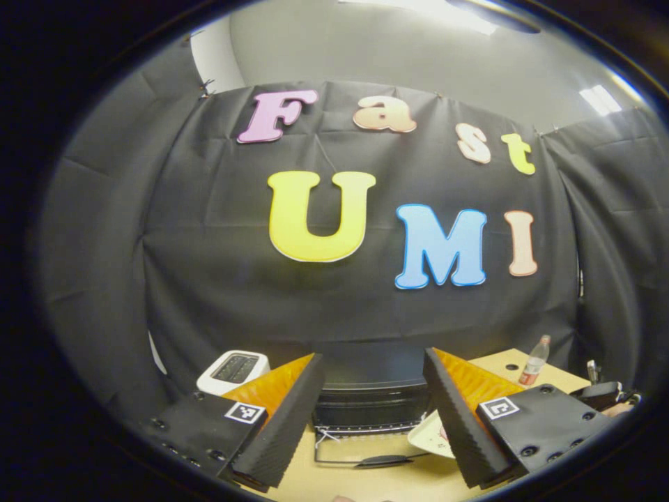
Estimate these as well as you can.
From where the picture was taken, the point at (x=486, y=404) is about 2 inches away.
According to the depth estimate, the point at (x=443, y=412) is 3 inches from the camera.
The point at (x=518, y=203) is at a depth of 27 inches.
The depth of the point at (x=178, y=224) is 26 inches.
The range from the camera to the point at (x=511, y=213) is 27 inches.
